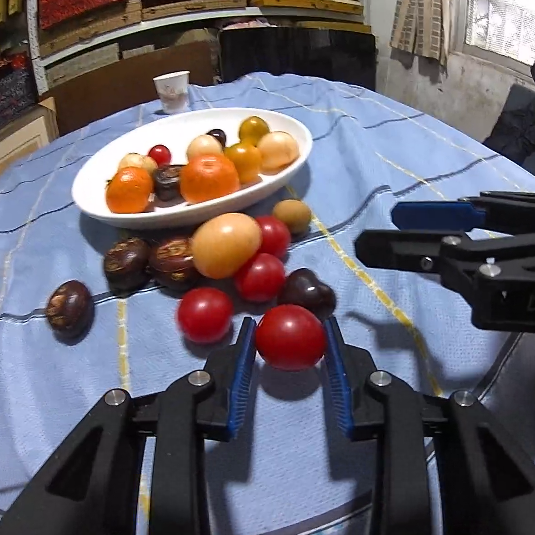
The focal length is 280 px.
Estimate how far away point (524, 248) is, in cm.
7.4
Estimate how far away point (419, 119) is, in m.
0.418
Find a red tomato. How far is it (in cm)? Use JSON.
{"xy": [288, 338], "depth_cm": 10.5}
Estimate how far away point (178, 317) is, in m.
0.134
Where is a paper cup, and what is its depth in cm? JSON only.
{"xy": [172, 86], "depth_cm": 44.2}
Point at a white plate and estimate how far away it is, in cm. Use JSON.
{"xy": [175, 131], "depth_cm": 33.8}
